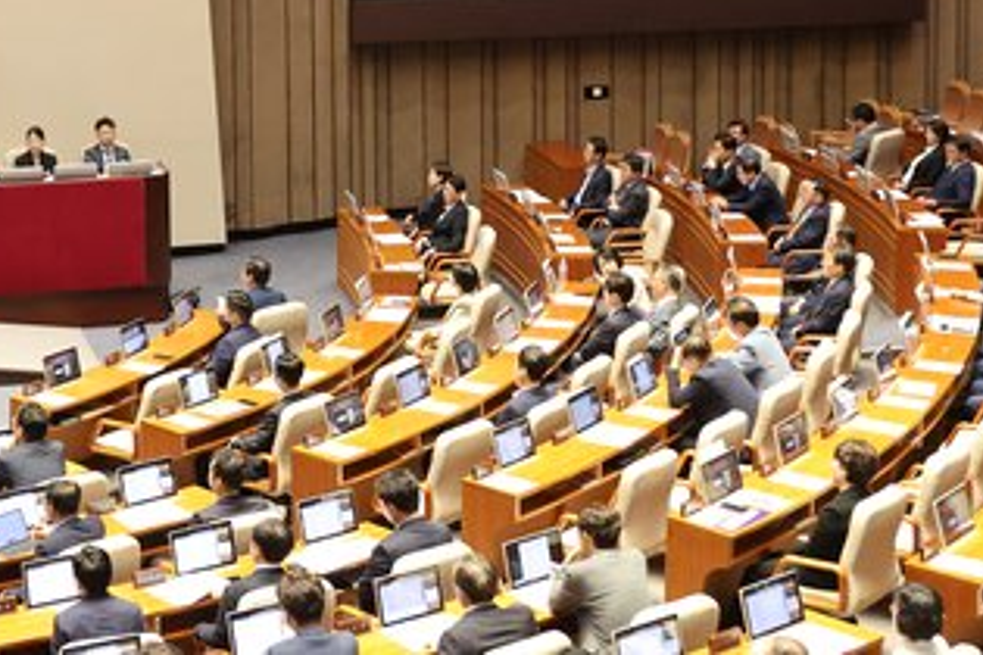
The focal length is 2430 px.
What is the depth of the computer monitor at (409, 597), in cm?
825.0
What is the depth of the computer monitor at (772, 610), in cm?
794.5
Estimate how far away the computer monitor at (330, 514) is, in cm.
942.6
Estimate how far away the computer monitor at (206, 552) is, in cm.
899.2
